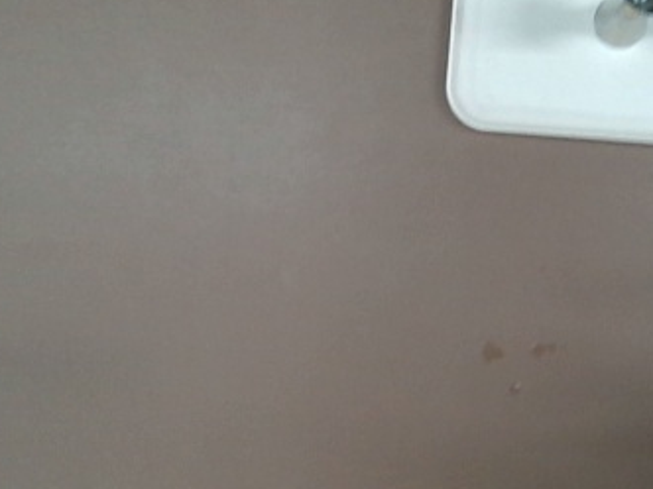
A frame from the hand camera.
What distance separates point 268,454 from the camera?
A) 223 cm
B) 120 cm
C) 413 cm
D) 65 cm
D)
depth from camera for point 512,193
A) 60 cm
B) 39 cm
A)
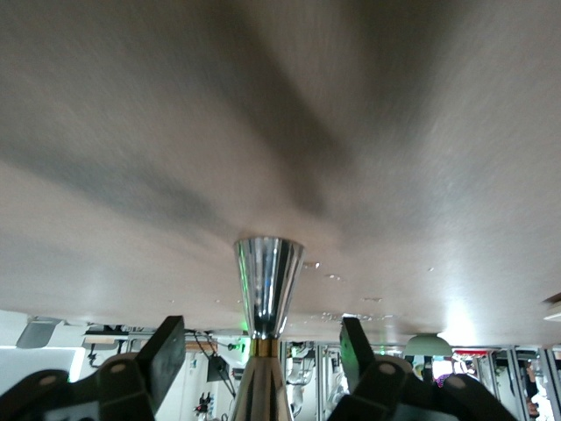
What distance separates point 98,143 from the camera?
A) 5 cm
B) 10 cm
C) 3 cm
B)
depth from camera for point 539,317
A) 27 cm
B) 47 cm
B)
